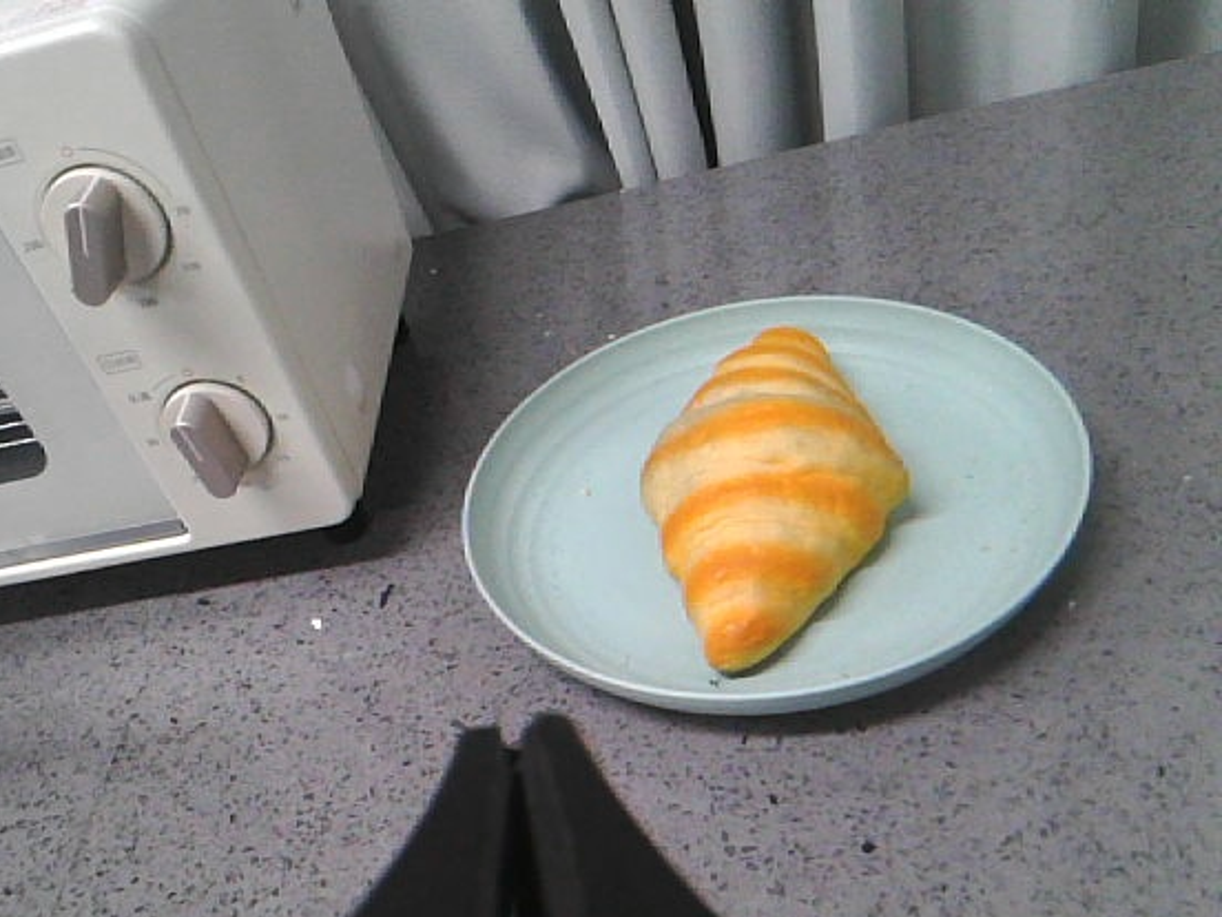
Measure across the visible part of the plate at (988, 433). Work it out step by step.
True size ≈ 19.6 cm
Opposite edges: (466, 544), (1090, 466)
Size in pixels = √((1090 − 466)² + (544 − 466)²) = 629 px
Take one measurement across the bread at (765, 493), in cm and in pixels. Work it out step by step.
True size ≈ 7.8 cm
Opposite edges: (667, 561), (873, 420)
Size in pixels = √((873 − 667)² + (561 − 420)²) = 250 px
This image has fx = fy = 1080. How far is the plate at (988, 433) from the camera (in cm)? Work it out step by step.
Depth = focal length × true size ÷ size in pixels = 1080 × 19.6 ÷ 629 = 33.7 cm
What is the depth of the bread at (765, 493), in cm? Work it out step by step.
Depth = focal length × true size ÷ size in pixels = 1080 × 7.8 ÷ 250 = 33.7 cm
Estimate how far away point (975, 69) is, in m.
0.579
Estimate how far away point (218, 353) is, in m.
0.356
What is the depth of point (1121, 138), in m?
0.511
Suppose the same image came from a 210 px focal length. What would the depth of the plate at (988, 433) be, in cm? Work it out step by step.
Depth = focal length × true size ÷ size in pixels = 210 × 19.6 ÷ 629 = 6.5 cm
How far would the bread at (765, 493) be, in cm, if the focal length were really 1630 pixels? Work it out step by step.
Depth = focal length × true size ÷ size in pixels = 1630 × 7.8 ÷ 250 = 50.9 cm
